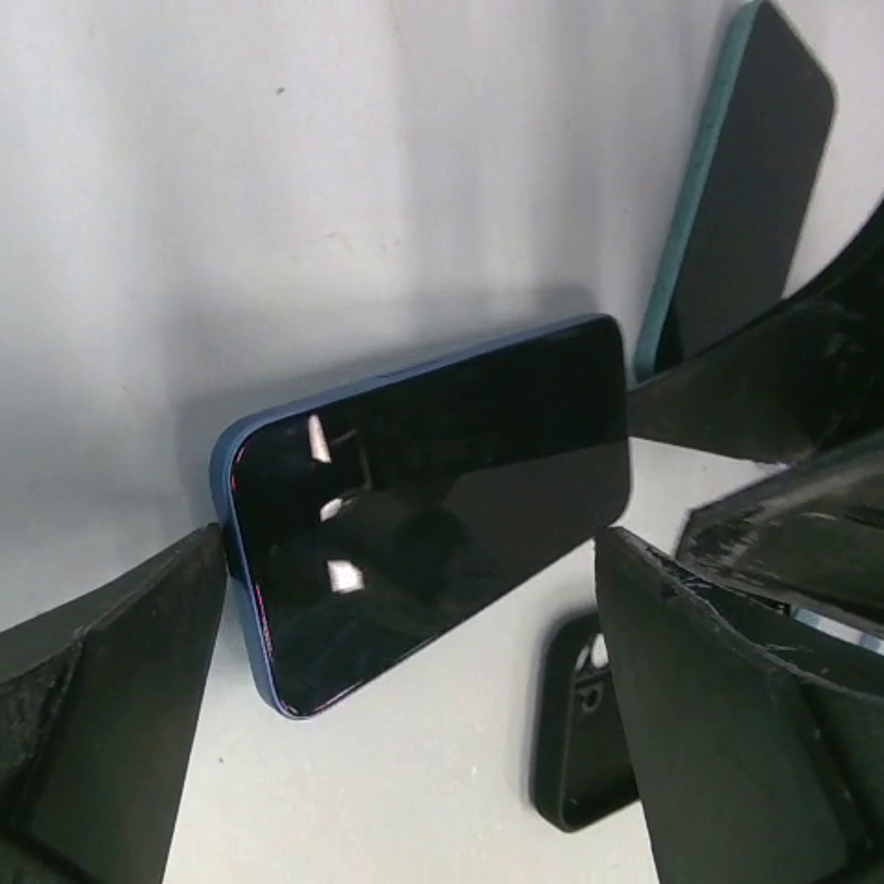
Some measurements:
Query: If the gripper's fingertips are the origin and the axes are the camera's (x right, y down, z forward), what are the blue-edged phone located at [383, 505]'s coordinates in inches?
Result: (-0.2, -0.1, 1.0)
